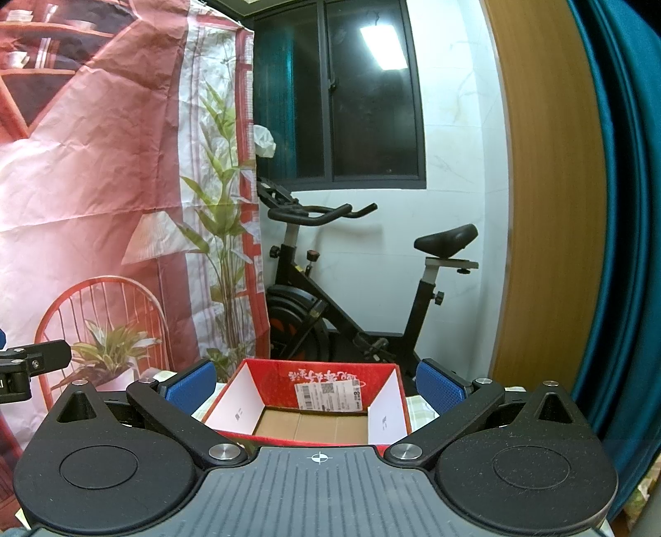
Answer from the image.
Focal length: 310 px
What's the depth to point column 212, row 294? [feet] Round it. Reply in plain English.
Answer: Maybe 3 feet.
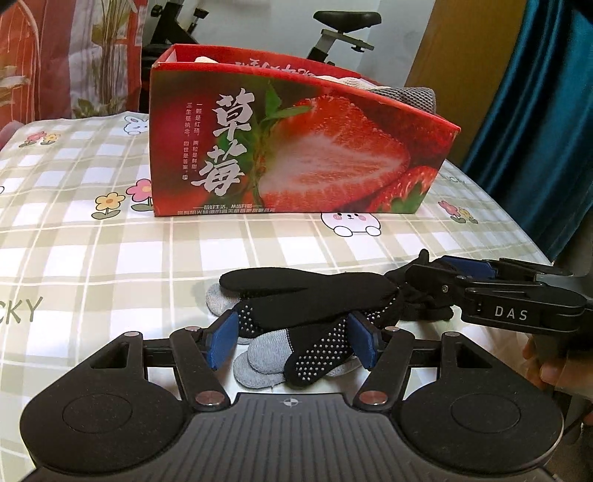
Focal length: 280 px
What's the depth to point column 436, row 60? [feet] Round it. Reply in plain English.
Answer: Maybe 2 feet.
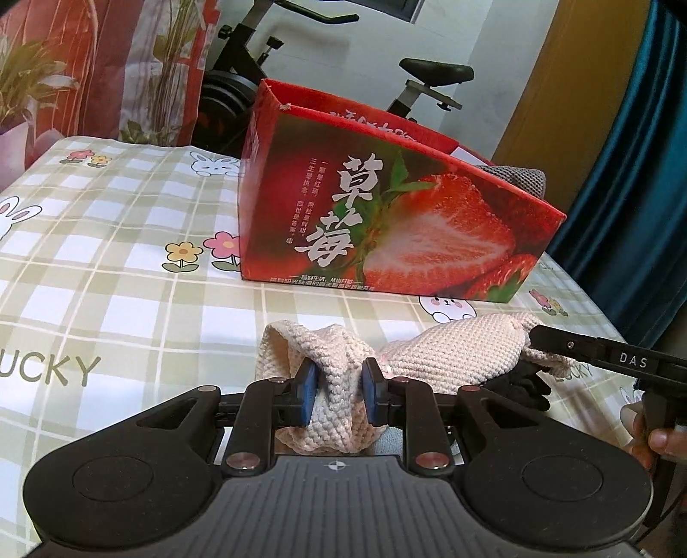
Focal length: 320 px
What's the depth to point column 378, row 89? [feet] Round it. Reply in plain English.
Answer: Maybe 4 feet.
